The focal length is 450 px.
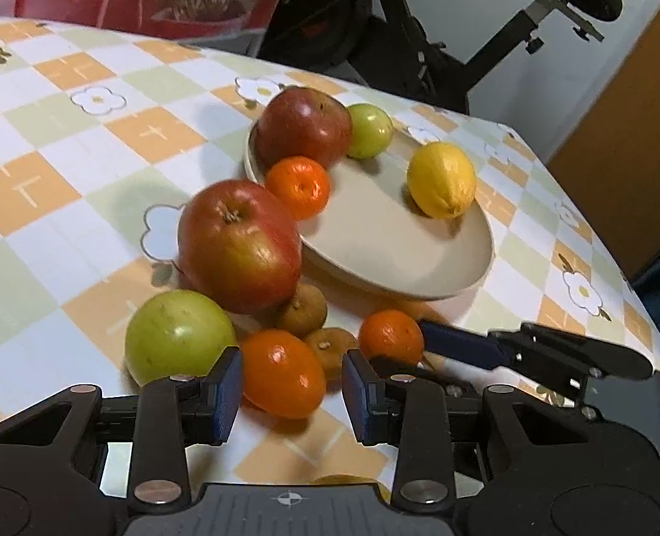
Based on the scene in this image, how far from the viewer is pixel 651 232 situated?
0.760 meters

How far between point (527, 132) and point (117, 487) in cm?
151.7

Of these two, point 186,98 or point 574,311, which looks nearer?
point 186,98

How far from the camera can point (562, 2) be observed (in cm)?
87.8

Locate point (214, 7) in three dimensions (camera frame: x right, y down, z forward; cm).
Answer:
(-28.5, -66.8, 99.2)

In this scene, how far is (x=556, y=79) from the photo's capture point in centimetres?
121.4

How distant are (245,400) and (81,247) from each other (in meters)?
0.117

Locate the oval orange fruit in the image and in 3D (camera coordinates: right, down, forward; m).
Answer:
[282, 373], at (-0.019, 0.044, 0.183)

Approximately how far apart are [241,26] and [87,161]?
108.3 centimetres

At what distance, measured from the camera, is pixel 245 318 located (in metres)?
0.227

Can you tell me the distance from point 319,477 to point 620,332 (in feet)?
1.156

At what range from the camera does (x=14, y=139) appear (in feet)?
0.763

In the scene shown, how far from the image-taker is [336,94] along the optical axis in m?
0.450

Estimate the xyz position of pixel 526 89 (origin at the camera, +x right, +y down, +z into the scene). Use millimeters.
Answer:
(649, -567, 1285)

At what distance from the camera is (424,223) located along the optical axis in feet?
1.133

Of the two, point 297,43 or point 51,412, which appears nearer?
point 51,412

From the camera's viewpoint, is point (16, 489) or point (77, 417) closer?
point (16, 489)

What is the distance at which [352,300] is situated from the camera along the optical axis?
268mm
